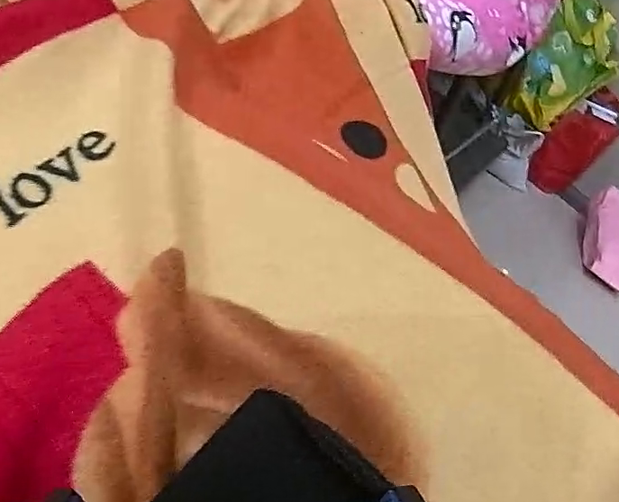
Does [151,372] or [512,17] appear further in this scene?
[512,17]

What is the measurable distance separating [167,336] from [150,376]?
14mm

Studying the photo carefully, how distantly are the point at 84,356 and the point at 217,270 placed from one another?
0.05 meters

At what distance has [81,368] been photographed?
0.475 ft

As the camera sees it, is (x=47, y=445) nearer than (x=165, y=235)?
Yes

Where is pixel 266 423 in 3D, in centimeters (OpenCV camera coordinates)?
(-1.1, 4.6, 14.4)

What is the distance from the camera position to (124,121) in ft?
0.68

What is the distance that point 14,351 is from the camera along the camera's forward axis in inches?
5.58

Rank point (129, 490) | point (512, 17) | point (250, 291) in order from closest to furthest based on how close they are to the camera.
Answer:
point (129, 490) → point (250, 291) → point (512, 17)

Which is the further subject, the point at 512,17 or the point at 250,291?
the point at 512,17

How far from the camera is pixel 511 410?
0.561ft

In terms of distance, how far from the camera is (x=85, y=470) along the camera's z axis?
0.421 ft

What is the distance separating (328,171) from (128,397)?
0.12 metres

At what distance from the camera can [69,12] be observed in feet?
0.73

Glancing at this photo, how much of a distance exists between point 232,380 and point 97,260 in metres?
0.06

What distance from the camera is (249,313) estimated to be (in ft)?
0.55

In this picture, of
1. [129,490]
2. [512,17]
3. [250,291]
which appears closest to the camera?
[129,490]

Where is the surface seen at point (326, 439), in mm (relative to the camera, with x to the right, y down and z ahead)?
(5, 50, 144)

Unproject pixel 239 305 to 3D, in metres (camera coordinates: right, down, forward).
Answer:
(-0.021, 0.016, 0.169)

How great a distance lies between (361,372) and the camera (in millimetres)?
164

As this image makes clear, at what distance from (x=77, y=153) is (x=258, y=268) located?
0.08 metres

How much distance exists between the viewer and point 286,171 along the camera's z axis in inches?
8.41

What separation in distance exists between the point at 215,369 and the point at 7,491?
67 mm
